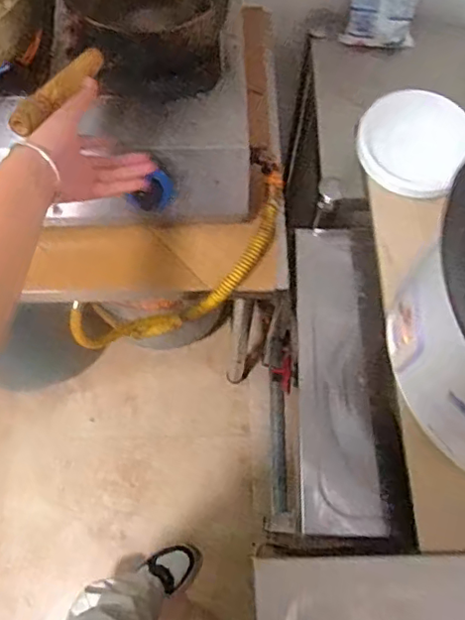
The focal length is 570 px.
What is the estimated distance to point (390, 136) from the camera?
786 millimetres

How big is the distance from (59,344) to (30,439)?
24.2 centimetres

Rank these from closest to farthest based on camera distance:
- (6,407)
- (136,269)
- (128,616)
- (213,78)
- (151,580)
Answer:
(213,78) → (136,269) → (128,616) → (151,580) → (6,407)

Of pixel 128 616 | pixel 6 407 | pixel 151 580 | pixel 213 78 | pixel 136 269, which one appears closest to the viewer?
pixel 213 78

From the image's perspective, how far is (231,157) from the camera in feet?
2.29

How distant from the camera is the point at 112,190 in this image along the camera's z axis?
0.59m

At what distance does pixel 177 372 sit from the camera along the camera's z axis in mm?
1444

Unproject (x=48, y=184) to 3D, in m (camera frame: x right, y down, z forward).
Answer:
(-0.162, -0.110, 0.494)

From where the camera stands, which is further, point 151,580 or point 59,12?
point 151,580

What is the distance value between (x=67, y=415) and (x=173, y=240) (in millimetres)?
777

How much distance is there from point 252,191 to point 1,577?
3.604ft

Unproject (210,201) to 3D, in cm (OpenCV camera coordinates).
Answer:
(-2.8, -14.0, 73.2)

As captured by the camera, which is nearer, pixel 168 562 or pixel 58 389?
pixel 168 562

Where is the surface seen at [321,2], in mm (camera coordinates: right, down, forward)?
(140, -484, 896)

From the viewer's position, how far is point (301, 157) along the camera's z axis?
3.029 ft

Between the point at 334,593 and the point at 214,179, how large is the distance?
518 millimetres

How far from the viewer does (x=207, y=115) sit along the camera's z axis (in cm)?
71.0

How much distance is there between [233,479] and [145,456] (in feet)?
0.75

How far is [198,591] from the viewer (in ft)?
4.27

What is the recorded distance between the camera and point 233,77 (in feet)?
2.41

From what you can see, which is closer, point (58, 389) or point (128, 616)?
point (128, 616)

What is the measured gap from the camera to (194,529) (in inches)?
52.90

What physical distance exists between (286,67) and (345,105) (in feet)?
0.40
